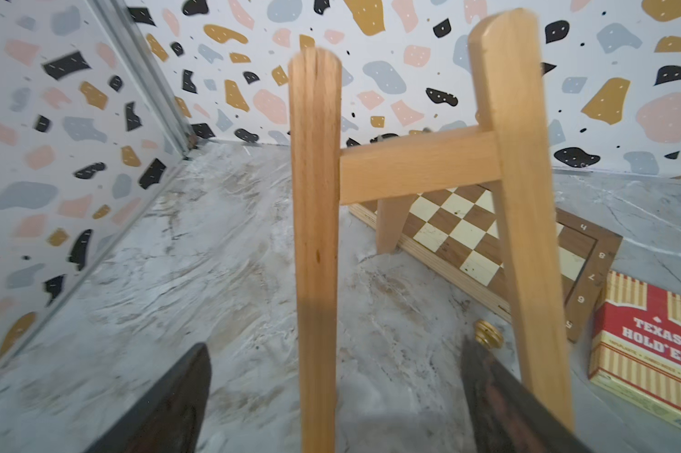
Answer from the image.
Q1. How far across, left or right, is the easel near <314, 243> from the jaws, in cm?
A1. 1.0 cm left

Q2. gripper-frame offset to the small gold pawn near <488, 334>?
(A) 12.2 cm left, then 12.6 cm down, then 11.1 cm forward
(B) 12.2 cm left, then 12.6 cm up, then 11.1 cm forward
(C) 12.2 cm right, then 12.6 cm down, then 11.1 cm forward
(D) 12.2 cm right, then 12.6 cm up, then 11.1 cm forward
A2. (C)

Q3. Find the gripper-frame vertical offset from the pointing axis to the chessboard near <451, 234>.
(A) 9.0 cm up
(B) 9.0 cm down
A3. (B)

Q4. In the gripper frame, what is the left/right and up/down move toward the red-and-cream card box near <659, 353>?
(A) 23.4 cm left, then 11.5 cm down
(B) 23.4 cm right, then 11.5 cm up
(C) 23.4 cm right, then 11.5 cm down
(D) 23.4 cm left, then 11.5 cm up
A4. (C)

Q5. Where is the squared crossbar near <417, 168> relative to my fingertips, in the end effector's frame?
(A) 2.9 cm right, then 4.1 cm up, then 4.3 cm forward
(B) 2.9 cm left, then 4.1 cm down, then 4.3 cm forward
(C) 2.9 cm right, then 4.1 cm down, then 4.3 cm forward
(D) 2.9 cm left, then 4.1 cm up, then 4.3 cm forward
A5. (A)

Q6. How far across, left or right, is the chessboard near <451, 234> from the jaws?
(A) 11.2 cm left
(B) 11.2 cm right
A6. (B)

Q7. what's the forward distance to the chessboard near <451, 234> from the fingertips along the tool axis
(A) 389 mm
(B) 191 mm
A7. (B)

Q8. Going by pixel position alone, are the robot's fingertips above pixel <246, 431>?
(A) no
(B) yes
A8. (B)

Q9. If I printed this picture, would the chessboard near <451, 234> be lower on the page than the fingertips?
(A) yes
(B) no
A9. (B)

